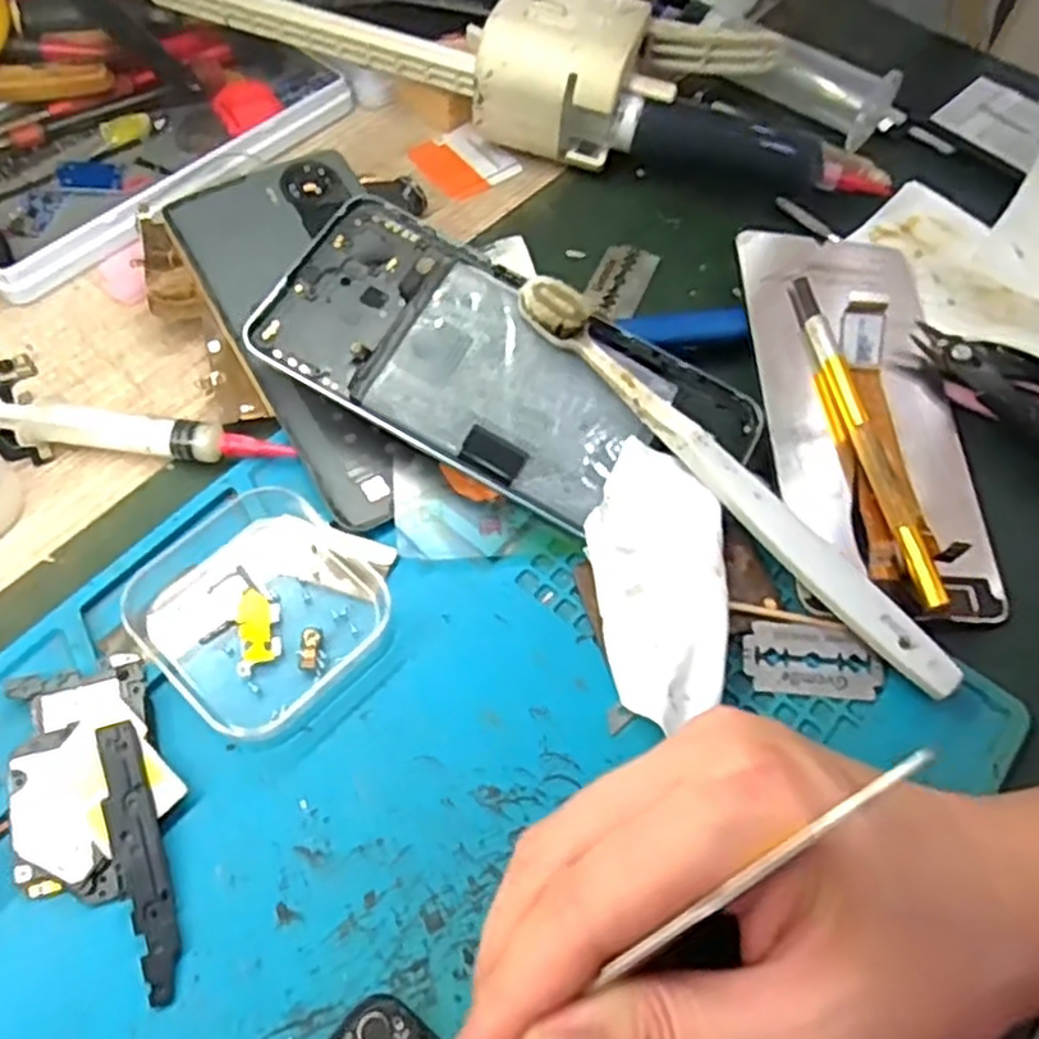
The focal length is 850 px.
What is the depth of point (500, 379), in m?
0.287
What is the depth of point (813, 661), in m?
0.263
